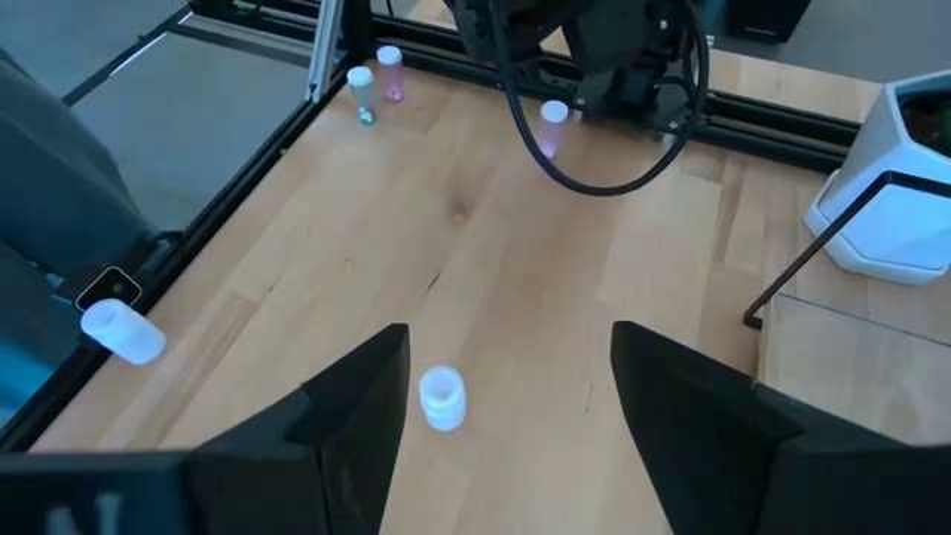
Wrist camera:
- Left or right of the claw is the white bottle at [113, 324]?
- left
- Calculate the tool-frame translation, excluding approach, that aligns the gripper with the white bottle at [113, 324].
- left by 293 millimeters, down by 121 millimeters
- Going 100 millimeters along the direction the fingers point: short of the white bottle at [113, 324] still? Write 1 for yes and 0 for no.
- 1
